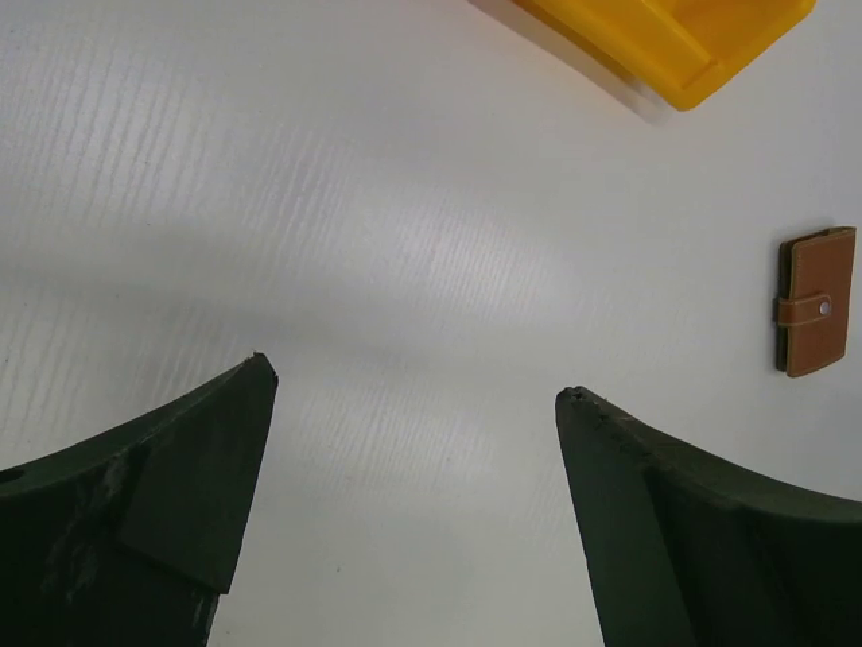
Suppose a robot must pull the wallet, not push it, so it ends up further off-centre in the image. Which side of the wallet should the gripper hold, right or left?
Right
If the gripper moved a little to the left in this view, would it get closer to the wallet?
No
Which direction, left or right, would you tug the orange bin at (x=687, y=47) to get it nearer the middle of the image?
Left
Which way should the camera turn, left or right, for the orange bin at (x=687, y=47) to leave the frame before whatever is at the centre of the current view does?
Left
